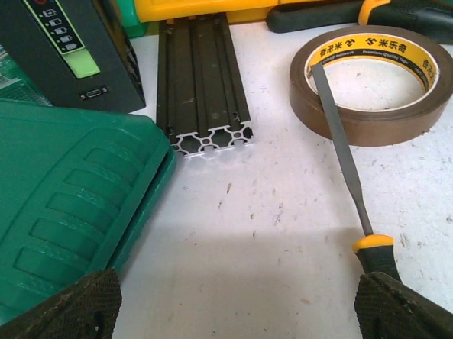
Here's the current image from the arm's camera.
remaining TCP advance to the screwdriver at pixel (373,250)?
[a] 7.2 cm [b] 34.3 cm [c] 15.7 cm [d] 3.3 cm
Answer:
d
remaining TCP advance to the tape roll at pixel (400,47)?
[a] 28.1 cm [b] 15.3 cm
Answer:
b
remaining TCP advance to the green case at pixel (79,177)?
[a] 7.7 cm [b] 18.7 cm [c] 5.0 cm [d] 12.0 cm
Answer:
c
remaining TCP advance to the black aluminium extrusion at pixel (202,113)?
[a] 4.3 cm [b] 12.0 cm [c] 7.2 cm
Answer:
b
Tell me the sideways offset of the tape roll at pixel (400,47) relative to the end effector.
[a] 10.9 cm to the right [b] 10.9 cm to the left
Answer:
a
image from the wrist: is it up or down to get on the green case at pixel (79,177)
[a] down [b] up
Answer:
b
Is the green case at pixel (79,177) right of the gripper or left of it?
[a] left [b] right
Answer:
a
From the wrist camera, does the screwdriver at pixel (373,250) show up left or right of the gripper?
[a] left [b] right
Answer:
b
